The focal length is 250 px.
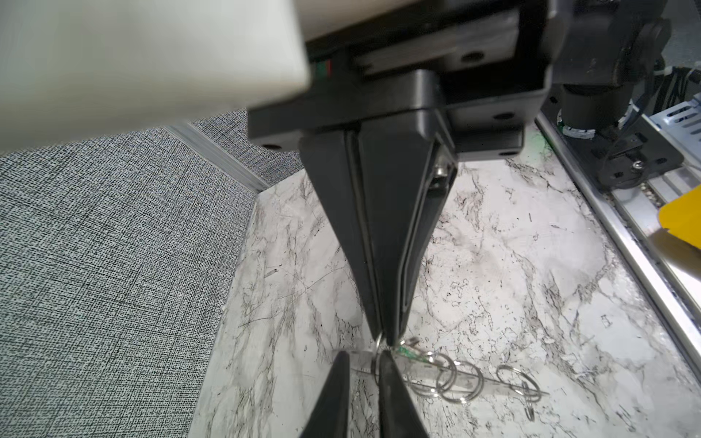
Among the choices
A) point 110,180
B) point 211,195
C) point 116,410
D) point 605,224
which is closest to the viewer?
point 605,224

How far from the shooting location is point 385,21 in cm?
6.7

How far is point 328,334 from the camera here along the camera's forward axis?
0.395m

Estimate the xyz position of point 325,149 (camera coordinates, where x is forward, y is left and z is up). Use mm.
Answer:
(79, 11, 23)

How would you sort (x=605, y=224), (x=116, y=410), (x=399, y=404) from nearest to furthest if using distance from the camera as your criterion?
1. (x=399, y=404)
2. (x=605, y=224)
3. (x=116, y=410)

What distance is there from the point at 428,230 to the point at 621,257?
0.900 ft

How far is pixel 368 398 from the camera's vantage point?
31.7cm

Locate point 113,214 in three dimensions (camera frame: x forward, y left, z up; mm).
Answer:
(505, 511, 21)

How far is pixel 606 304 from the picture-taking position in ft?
0.781

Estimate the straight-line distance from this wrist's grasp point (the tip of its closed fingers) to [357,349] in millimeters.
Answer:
288

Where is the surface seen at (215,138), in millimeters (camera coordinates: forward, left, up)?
(703, 418, 231)

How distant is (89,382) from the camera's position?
0.415 m

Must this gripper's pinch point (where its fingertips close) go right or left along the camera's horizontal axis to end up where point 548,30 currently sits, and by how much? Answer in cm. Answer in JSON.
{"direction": "right", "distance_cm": 4.6}

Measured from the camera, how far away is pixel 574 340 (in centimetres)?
23.9

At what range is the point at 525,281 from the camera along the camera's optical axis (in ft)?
0.928

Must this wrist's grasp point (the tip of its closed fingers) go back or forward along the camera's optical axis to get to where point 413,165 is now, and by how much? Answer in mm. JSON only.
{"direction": "back", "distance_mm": 24}

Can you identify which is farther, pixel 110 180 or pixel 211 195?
pixel 211 195

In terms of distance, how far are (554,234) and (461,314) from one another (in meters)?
0.139

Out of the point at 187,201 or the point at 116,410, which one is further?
the point at 187,201

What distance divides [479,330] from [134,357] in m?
0.613

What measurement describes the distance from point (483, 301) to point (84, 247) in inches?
26.95

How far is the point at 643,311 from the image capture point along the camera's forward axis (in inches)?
8.77

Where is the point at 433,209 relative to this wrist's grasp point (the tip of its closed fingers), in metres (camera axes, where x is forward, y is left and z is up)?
(0.018, -0.034, 0.057)

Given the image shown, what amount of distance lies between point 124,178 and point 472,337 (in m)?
0.730

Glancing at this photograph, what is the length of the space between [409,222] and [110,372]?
0.638 metres

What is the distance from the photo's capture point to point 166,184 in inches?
23.94
